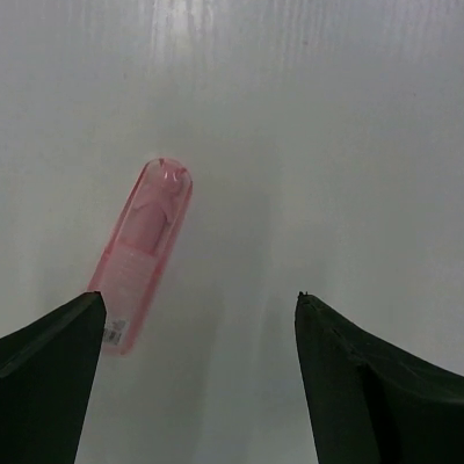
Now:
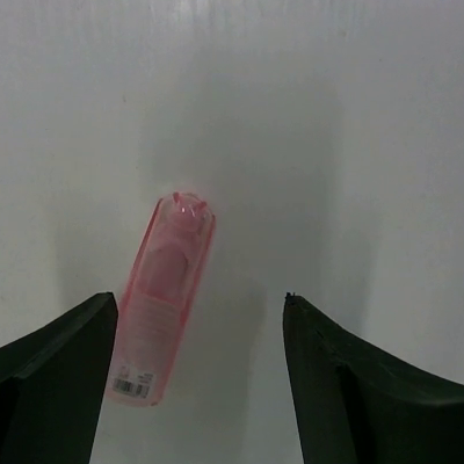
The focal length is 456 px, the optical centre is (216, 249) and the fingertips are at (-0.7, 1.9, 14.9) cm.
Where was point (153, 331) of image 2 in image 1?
[130, 279]
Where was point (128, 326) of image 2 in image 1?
[107, 276]
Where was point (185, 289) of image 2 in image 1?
[161, 245]
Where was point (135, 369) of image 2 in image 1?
[110, 315]
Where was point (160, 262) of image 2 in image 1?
[142, 218]
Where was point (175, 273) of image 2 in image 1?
[155, 228]
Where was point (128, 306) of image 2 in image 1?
[109, 260]
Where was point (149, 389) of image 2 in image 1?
[120, 336]
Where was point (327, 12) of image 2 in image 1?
[295, 25]
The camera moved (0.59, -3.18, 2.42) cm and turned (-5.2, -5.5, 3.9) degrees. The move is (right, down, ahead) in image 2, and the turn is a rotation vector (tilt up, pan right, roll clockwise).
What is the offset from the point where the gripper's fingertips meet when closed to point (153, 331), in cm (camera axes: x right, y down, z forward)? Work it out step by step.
Same point in image 1: (130, 279)
Lens distortion: small
Without the rotation = (130, 279) rotated by (5.2, 5.5, -3.9) degrees = (176, 242)
Shift in y = 242 - 331 = -89 px
Pixels from centre = 242 - 249 = -7 px
Depth = (focal length * move down - pixels from centre * move ahead) / shift = (456 * (-3.18) - (-7) * 2.42) / (-89) = (-1450.08 - (-16.94)) / (-89) = -1433.14 / (-89) = 16.1 cm
Right of the camera = (x - centre x) * depth / focal length = (153 - 216) * 16.1 / 456 = -2.2 cm
Down from the camera = (y - centre y) * depth / focal length = (331 - 249) * 16.1 / 456 = 2.9 cm
From the fingertips = (right, down, depth) - fingertips = (-2.2, 2.9, 16.1) - (-0.7, 1.9, 14.9) = (-1.5, 1.0, 1.2) cm
If I closed now, would that point be between the fingertips? maybe
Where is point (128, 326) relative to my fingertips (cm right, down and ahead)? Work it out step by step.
Same point in image 1: (107, 276)
Lens distortion: small
Without the rotation = (107, 276) rotated by (5.2, 5.5, -3.9) degrees = (153, 240)
Shift in y = 240 - 326 = -86 px
Pixels from centre = 240 - 249 = -9 px
Depth = (focal length * move down - pixels from centre * move ahead) / shift = (456 * (-3.18) - (-9) * 2.42) / (-86) = (-1450.08 - (-21.78)) / (-86) = -1428.3 / (-86) = 16.6 cm
Right of the camera = (x - centre x) * depth / focal length = (128 - 216) * 16.6 / 456 = -3.2 cm
Down from the camera = (y - centre y) * depth / focal length = (326 - 249) * 16.6 / 456 = 2.8 cm
From the fingertips = (right, down, depth) - fingertips = (-3.2, 2.8, 16.6) - (-0.7, 1.9, 14.9) = (-2.5, 0.9, 1.7) cm
If I closed now, would that point be between the fingertips? no
